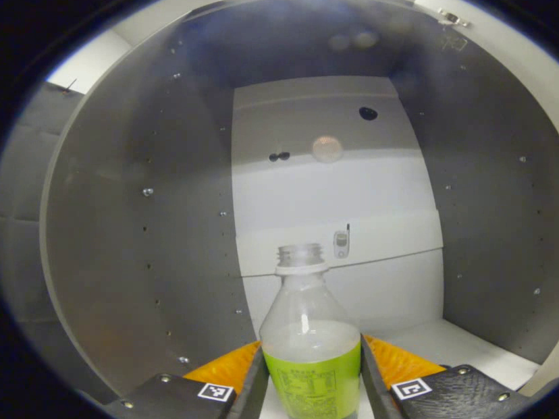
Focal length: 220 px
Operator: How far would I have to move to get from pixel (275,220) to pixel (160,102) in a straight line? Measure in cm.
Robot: Roughly 25.1 centimeters in a straight line.
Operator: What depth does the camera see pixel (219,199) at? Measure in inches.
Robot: 12.0 inches or so.
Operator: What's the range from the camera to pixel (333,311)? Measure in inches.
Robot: It's 4.3 inches away.
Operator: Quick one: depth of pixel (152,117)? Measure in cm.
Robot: I'd say 15.9 centimeters.
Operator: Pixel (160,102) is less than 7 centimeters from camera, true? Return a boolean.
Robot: False
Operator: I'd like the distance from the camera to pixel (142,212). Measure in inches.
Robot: Around 5.7 inches.
